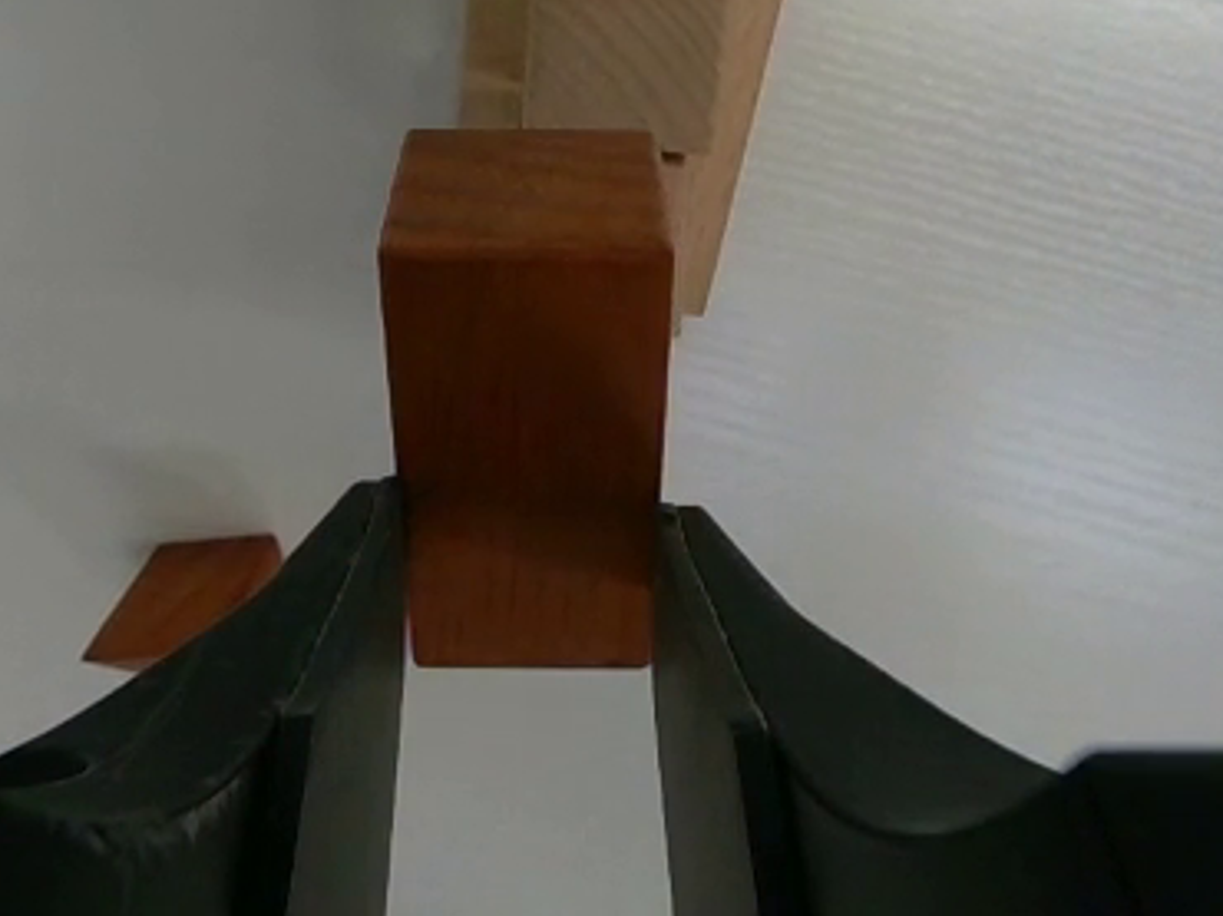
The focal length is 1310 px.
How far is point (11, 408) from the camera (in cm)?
28.5
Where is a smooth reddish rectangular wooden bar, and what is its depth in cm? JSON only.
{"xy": [527, 239], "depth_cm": 13.0}
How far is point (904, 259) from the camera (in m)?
0.247
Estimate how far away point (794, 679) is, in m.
0.089
